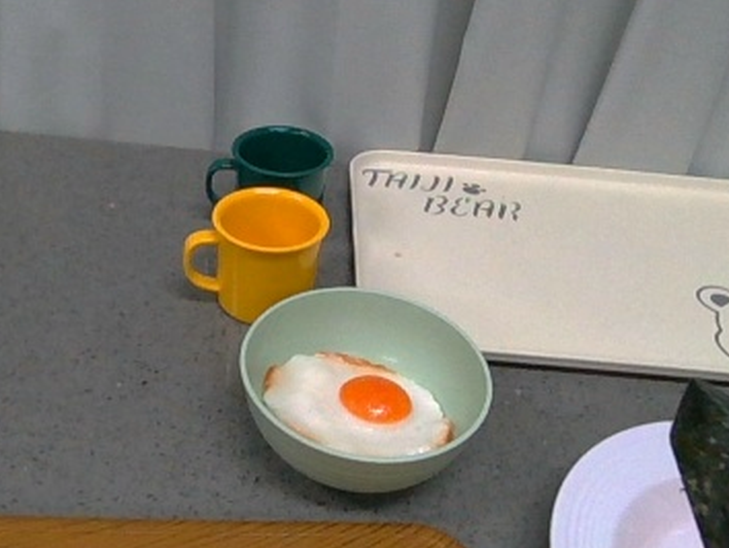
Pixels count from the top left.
1. Determine whether point (266,221) is located at a distance greater than 100 cm from the camera. Write 1 for yes and 0 for no.
0
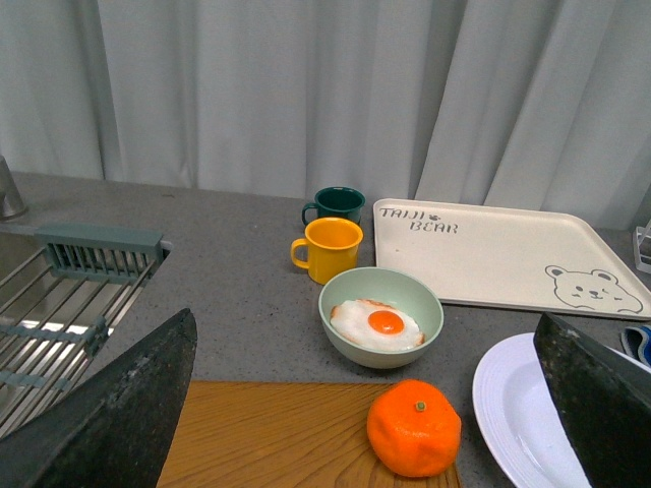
2. Determine whether point (477,281) is located at a distance greater than 100 cm from the camera. Write 1 for yes and 0 for no.
0
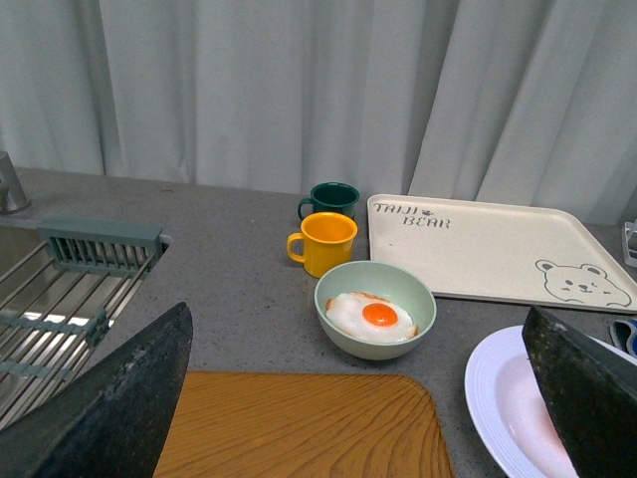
3. Determine whether point (360,423) is located at a distance greater than 22 cm from the camera. Write 1 for yes and 0 for no.
1
